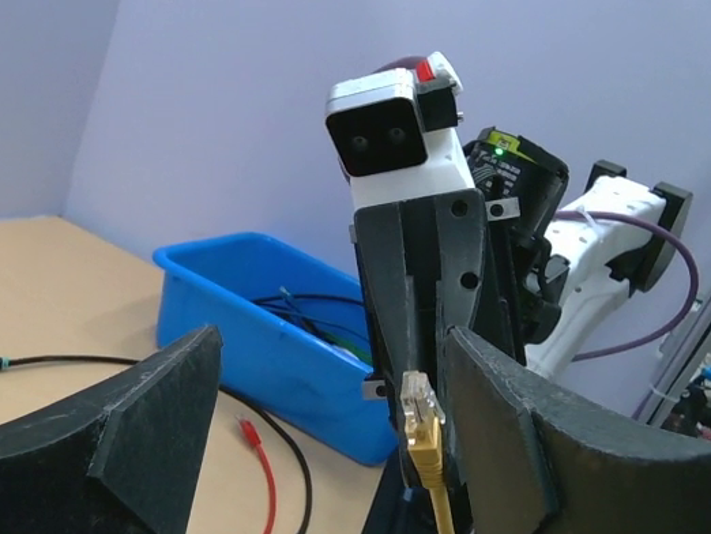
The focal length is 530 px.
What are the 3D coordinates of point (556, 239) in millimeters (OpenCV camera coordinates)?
(158, -22, 421)

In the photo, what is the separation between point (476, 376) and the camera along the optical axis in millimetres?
109

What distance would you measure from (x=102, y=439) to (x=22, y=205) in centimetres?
93.5

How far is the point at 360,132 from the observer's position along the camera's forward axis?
0.24m

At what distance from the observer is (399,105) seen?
22.9 cm

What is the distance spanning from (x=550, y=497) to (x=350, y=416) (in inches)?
22.07

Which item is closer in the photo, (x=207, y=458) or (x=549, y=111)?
(x=207, y=458)

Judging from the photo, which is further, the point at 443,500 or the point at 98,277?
the point at 98,277

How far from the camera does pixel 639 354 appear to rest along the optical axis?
0.79 meters

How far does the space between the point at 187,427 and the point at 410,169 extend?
0.17 meters

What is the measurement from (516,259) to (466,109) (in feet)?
1.69

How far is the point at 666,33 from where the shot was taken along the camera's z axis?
720mm

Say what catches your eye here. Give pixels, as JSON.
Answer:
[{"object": "black wire", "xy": [87, 358]}, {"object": "red wire", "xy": [271, 488]}]

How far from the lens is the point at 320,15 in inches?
31.91

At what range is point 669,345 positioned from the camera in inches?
29.60

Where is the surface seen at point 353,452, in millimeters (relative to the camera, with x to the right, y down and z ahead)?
(-3, 221, 629)

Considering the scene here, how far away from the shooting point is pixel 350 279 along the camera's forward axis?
2.812 ft

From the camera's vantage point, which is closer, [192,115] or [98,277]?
[98,277]
